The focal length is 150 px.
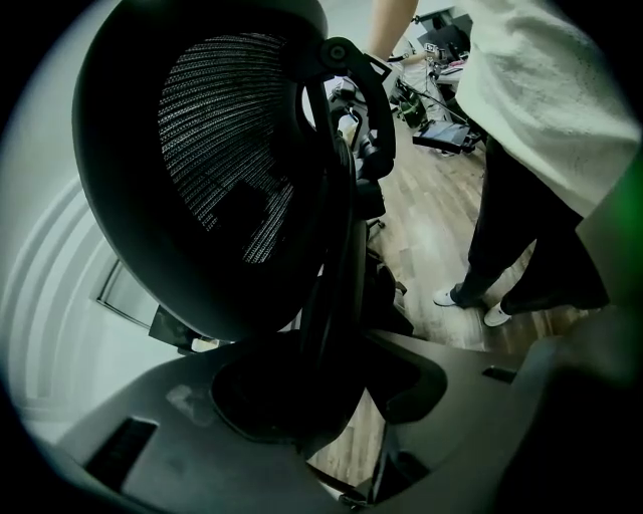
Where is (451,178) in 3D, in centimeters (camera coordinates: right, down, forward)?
(118.2, -72.8, 106.1)

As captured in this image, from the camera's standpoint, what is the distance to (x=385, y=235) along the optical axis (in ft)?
4.35

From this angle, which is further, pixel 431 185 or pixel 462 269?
pixel 431 185

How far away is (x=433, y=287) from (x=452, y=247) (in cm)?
31.9

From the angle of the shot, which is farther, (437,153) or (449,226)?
(437,153)

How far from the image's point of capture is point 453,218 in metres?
0.93

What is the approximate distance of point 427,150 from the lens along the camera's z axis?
141.5 centimetres

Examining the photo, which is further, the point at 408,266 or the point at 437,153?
the point at 437,153

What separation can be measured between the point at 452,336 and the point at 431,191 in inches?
47.89

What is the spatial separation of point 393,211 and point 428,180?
0.50 metres

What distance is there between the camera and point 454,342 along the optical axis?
0.62 metres

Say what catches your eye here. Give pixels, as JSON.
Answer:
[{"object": "backrest", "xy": [216, 172]}]

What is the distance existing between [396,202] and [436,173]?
1.739ft

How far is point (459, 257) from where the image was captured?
804mm

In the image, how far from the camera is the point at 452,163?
3.630 feet

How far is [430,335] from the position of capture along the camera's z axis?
730 millimetres

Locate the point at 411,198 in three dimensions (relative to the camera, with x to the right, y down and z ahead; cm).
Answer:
(84.9, -56.8, 129.7)

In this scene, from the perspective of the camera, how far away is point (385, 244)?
128.0 centimetres
